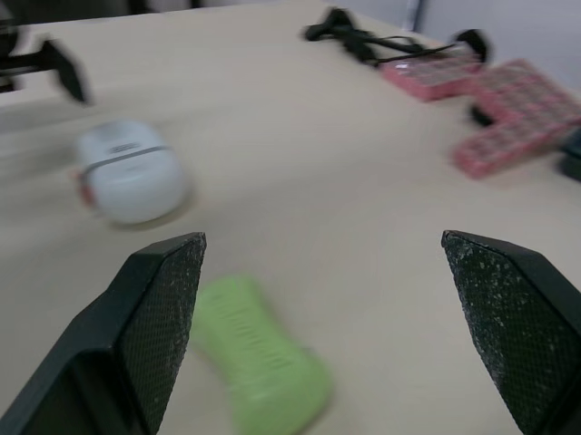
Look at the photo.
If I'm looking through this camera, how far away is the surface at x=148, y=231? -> The distance from the camera to the surface at x=148, y=231 is 10.4 in.
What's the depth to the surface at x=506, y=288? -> The distance from the camera to the surface at x=506, y=288 is 2.9 in.
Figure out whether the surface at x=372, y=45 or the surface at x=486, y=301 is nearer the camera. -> In this photo, of the surface at x=486, y=301 and the surface at x=372, y=45, the one closer to the camera is the surface at x=486, y=301.
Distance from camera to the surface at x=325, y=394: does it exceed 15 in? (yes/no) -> No.
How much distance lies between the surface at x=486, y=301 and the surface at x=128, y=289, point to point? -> The surface at x=128, y=289 lies at a distance from the surface at x=486, y=301 of about 3.0 in.
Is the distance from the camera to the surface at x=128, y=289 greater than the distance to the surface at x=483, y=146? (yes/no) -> No.
